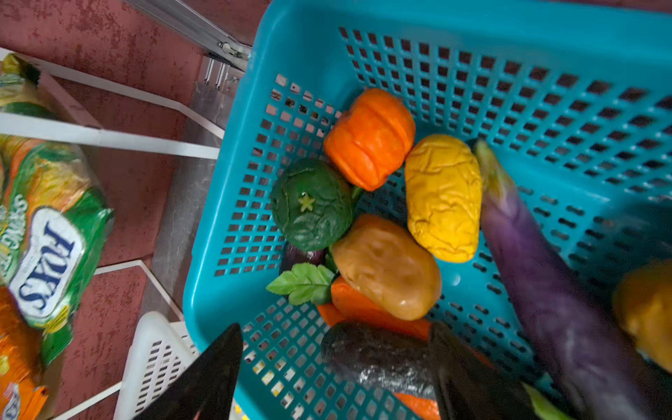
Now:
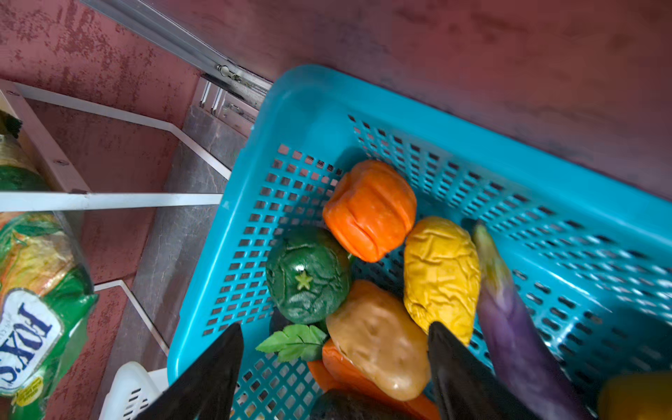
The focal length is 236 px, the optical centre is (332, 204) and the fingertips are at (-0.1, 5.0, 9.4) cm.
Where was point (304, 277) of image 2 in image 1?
[307, 199]
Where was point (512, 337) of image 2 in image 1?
[517, 240]
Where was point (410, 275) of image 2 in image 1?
[411, 191]
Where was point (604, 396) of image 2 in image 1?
[618, 290]
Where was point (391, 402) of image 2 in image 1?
[399, 326]
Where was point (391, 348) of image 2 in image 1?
[396, 267]
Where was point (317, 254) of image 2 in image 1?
[319, 176]
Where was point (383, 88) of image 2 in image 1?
out of view
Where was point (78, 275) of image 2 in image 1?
[95, 193]
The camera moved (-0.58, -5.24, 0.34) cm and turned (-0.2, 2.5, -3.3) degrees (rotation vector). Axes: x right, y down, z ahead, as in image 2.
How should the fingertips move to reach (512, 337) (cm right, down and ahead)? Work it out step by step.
In image 1: (517, 240)
Lens distortion: small
Without the rotation = (517, 240) rotated by (0.2, -2.5, 3.3) degrees = (499, 248)
Parallax in y = 248 − 337 = -89 px
Pixels from centre = 248 − 204 = 44 px
Depth = (focal length × move down − pixels from centre × move ahead) ÷ parallax = (236 × (-5.24) − 44 × 0.34) ÷ (-89) = (-1236.64 − 14.96) ÷ (-89) = -1251.6 ÷ (-89) = 14.1 cm
Right of the camera ≈ 10.8 cm
Down from the camera ≈ 7.5 cm
From the fingertips = (right, down, depth) − fingertips = (10.8, 7.5, 14.1) − (-0.1, 5.0, 9.4) = (10.9, 2.5, 4.7) cm
Between the fingers? no
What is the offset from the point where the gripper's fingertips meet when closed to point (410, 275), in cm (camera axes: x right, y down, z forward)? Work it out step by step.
In image 1: (411, 191)
Lens distortion: small
Without the rotation = (411, 191) rotated by (0.2, -2.5, 3.3) degrees = (400, 195)
Parallax in y = 195 − 275 = -80 px
Pixels from centre = 195 − 204 = -9 px
Depth = (focal length × move down − pixels from centre × move ahead) ÷ parallax = (236 × (-5.24) − (-9) × 0.34) ÷ (-80) = (-1236.64 − (-3.06)) ÷ (-80) = -1233.58 ÷ (-80) = 15.4 cm
Right of the camera ≈ 5.1 cm
Down from the camera ≈ 4.4 cm
From the fingertips = (right, down, depth) − fingertips = (5.1, 4.4, 15.4) − (-0.1, 5.0, 9.4) = (5.2, -0.6, 6.0) cm
Between the fingers? no
